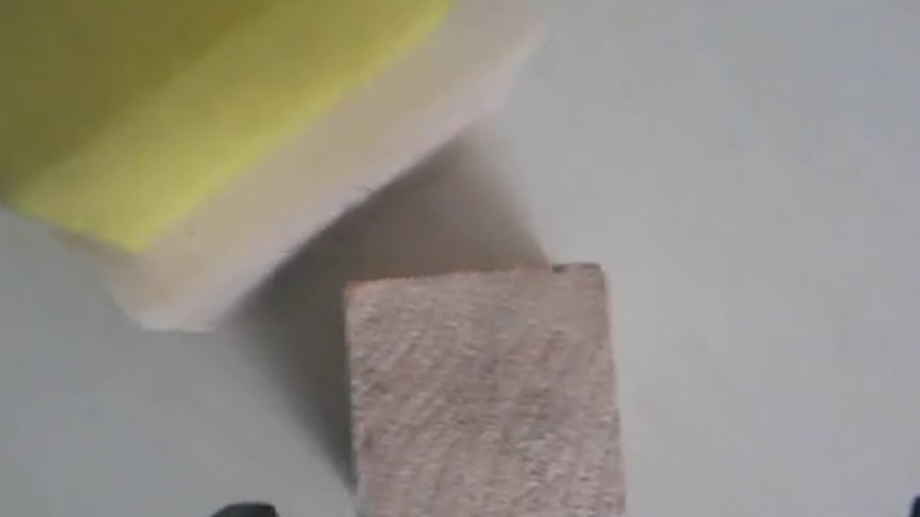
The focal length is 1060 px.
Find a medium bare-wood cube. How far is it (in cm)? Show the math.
Location: (483, 370)
Opposite edges: (354, 415), (613, 392)
Size in the image = sqrt((613 - 354)^2 + (415 - 392)^2) = 260 px
True size ≈ 4.8 cm
Depth = focal length * true size / size in the image = 1060 * 4.8 / 260 = 19.6 cm
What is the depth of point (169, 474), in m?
0.232
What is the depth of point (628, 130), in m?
0.257
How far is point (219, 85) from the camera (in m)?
0.115
